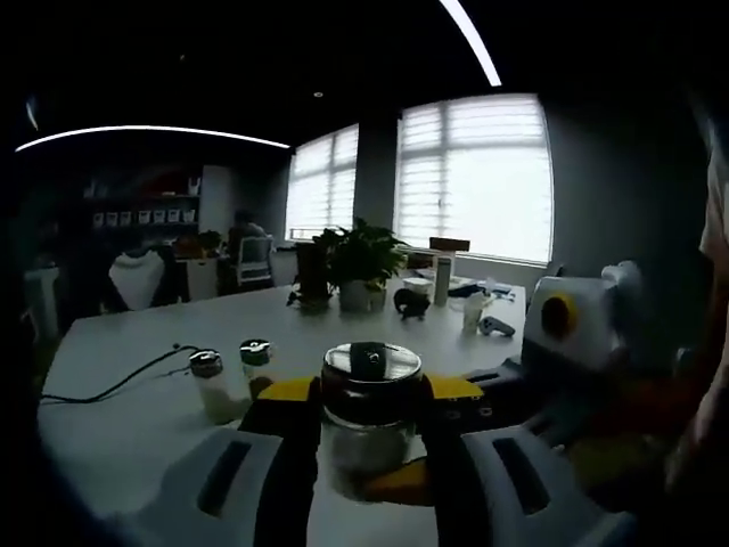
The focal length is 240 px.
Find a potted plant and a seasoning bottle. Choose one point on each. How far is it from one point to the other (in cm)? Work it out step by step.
Potted plant: pixel (362, 253), depth ≈ 92.5 cm
Seasoning bottle: pixel (206, 364), depth ≈ 26.8 cm
Difference in the image plane ≈ 28.8 cm
Depth difference = 92.5 − 26.8 = 65.7 cm
Straight-line distance = √(difference in the image plane² + depth difference²) = √(28.8² + 65.7²) = 71.7 cm
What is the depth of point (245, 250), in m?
2.368
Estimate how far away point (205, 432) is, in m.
0.246
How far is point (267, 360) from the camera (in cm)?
34.1
